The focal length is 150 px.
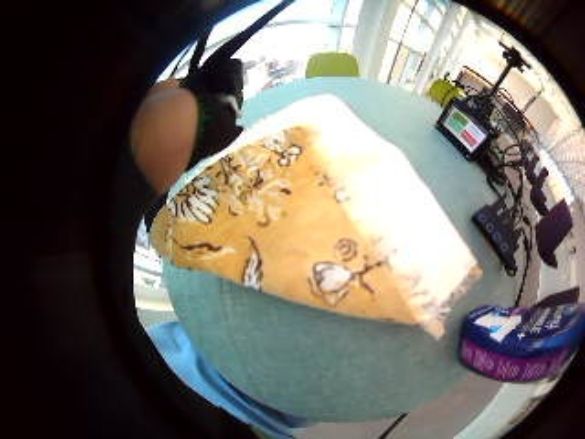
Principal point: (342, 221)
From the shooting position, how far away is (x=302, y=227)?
0.397 feet

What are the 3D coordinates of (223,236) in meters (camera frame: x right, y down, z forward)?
(-0.105, 0.014, 0.104)

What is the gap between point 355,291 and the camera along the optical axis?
0.098m

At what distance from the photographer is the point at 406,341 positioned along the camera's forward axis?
0.366ft

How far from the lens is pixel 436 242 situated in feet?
0.490

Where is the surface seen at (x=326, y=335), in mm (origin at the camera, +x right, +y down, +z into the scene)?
(-16, 107, 113)

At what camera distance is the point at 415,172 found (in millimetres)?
195

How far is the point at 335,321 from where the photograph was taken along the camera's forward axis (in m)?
0.118

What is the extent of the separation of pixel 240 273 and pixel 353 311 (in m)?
0.105

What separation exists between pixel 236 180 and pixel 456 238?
249 millimetres

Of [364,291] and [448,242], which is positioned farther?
[448,242]

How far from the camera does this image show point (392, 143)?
21.7cm

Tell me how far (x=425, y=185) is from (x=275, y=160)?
0.626ft

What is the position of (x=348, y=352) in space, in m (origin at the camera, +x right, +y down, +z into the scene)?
(0.005, 0.125, 0.107)

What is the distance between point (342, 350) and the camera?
0.354ft

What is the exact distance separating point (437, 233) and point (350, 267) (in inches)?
4.69

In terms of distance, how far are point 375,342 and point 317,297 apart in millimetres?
81

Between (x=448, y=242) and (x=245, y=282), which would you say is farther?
(x=448, y=242)

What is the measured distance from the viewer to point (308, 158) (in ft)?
0.434
